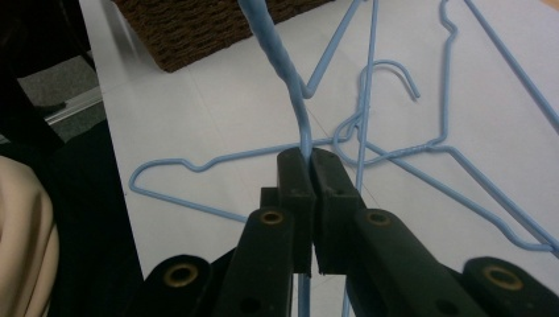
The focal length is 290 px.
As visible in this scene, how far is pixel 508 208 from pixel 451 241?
5.4 centimetres

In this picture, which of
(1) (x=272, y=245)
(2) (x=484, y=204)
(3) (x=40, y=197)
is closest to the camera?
(1) (x=272, y=245)

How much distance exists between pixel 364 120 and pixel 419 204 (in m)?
0.091

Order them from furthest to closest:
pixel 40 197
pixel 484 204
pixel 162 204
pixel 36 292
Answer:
1. pixel 40 197
2. pixel 36 292
3. pixel 162 204
4. pixel 484 204

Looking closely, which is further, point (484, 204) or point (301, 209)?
point (484, 204)

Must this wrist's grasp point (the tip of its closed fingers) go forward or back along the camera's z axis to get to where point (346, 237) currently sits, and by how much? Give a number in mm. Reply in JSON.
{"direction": "back", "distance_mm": 37}

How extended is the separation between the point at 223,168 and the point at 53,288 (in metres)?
0.230

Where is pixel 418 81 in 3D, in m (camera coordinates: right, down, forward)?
(0.144, -0.079, 0.294)

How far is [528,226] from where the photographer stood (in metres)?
0.215

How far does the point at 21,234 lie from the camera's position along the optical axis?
29.7 centimetres

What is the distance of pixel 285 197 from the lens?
0.249 feet

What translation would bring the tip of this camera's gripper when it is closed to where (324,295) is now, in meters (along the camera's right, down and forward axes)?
(0.025, 0.095, 0.100)

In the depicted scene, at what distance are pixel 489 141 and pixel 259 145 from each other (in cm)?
20.9

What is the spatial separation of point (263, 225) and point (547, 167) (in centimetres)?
28.2

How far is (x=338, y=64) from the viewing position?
0.318 m

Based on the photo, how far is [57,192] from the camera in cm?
35.7

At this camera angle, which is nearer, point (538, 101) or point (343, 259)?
point (343, 259)

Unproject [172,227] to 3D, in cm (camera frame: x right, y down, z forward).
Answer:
(-9.4, 6.2, 25.3)

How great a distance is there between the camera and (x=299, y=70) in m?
0.320

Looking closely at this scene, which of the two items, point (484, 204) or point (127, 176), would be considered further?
point (127, 176)

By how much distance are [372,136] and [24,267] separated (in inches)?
14.54

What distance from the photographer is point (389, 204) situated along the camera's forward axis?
238 millimetres

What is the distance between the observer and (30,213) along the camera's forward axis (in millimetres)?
312

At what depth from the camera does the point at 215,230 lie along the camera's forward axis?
0.809ft

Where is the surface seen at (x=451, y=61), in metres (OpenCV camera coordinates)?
(0.182, -0.102, 0.300)

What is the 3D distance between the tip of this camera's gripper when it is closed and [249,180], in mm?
157

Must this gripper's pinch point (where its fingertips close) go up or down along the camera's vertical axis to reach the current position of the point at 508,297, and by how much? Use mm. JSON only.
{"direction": "down", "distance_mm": 17}
